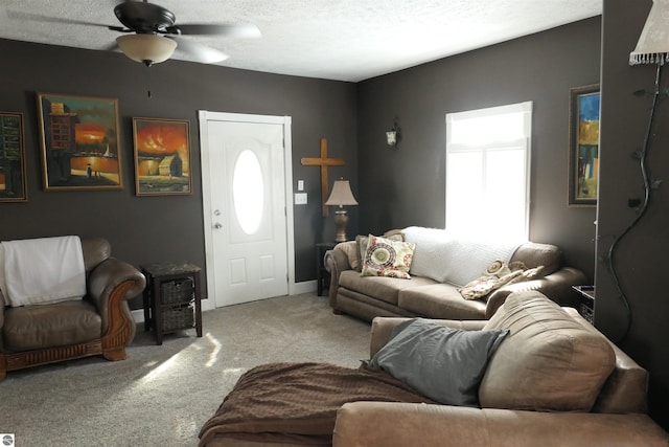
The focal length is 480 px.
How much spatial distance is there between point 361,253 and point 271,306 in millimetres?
1171

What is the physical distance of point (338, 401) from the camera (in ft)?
6.08

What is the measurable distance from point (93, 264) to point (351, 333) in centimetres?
232

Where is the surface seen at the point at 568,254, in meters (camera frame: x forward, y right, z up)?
(3.88, 1.89, -0.25)

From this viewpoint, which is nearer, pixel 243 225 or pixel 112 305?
pixel 112 305

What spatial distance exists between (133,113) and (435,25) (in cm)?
286

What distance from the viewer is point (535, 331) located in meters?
1.76

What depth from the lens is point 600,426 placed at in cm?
146

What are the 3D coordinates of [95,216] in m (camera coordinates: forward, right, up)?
(4.45, -2.21, 0.07)

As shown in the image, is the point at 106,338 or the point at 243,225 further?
the point at 243,225

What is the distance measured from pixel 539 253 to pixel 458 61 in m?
2.08

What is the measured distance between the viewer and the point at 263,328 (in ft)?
14.7

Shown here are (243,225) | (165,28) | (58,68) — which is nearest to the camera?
(165,28)

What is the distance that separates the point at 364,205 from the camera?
20.0 feet

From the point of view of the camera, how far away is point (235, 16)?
344cm

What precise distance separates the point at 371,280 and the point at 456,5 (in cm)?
239

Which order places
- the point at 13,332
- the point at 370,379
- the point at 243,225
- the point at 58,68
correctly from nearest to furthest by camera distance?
1. the point at 370,379
2. the point at 13,332
3. the point at 58,68
4. the point at 243,225

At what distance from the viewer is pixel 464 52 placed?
15.2ft

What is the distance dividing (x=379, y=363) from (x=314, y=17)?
8.31ft

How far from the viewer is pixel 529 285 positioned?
340cm

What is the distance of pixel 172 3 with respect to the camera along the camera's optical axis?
3146 mm

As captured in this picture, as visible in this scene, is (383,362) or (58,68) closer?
(383,362)

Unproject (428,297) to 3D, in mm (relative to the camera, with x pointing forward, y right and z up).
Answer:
(3877, 754, -598)
